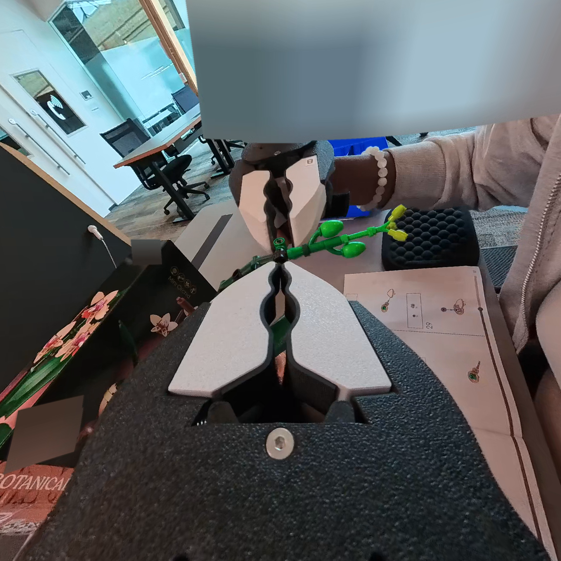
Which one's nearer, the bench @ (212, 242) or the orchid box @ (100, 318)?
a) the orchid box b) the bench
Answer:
a
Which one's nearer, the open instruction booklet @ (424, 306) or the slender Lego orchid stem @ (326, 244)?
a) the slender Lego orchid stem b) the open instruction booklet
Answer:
a
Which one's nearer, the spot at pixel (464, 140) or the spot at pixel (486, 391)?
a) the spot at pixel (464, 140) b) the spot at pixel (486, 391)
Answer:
b
